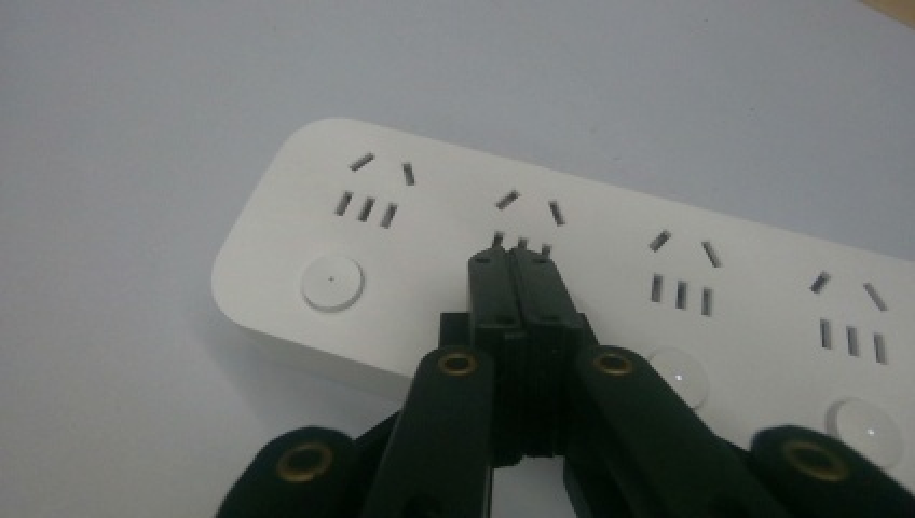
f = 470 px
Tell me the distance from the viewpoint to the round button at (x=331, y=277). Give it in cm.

The round button at (x=331, y=277) sits about 11.3 cm away.

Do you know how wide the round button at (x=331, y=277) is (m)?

I'd say 0.014 m.

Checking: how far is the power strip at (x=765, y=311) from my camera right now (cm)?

Its depth is about 11.5 cm.

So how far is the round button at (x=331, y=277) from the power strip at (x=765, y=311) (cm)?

Close to 10.7 cm.

